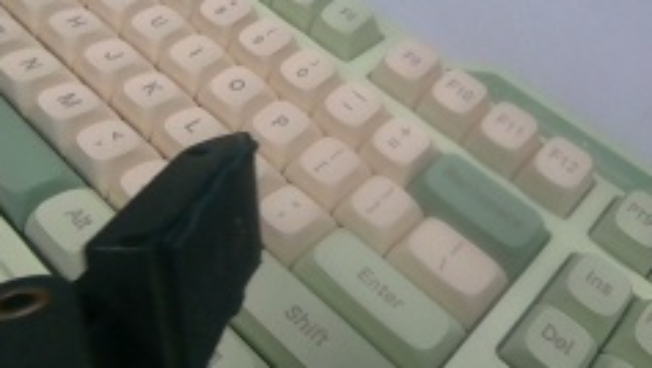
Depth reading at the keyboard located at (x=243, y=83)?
17.9 centimeters
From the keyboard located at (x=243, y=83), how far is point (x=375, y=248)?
6.5 centimeters
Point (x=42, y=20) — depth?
19.3 centimeters
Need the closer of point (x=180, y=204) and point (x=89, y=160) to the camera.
point (x=180, y=204)
